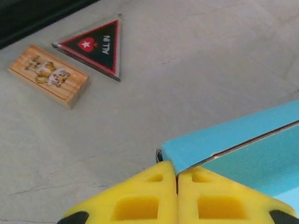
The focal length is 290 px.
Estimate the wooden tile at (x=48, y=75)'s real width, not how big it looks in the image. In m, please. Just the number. 0.029
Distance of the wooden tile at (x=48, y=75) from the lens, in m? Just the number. 0.233
